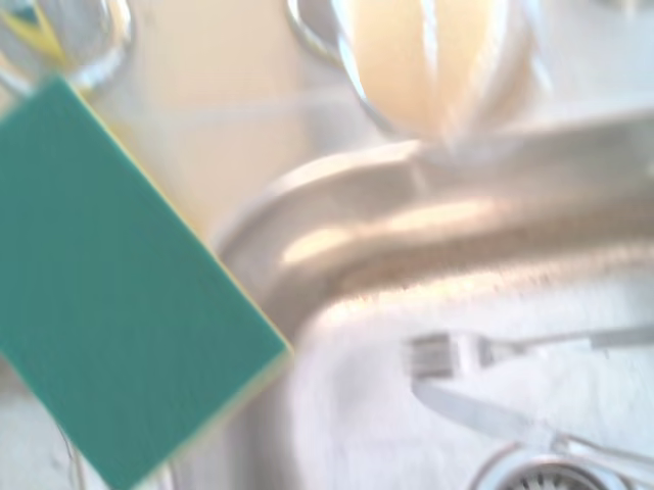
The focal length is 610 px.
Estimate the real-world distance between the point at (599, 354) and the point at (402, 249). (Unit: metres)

Approximately 0.155 m.

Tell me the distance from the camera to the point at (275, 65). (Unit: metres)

It's about 0.226 m away.

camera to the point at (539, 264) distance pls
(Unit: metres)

Maybe 0.397 m.

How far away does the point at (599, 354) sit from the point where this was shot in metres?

Maybe 0.412 m.

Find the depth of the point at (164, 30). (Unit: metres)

I'd estimate 0.221 m.

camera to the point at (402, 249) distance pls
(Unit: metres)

Its depth is about 0.380 m.

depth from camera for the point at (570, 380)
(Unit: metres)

I'd estimate 0.411 m.

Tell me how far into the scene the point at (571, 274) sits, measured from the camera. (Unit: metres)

I'd say 0.400 m.

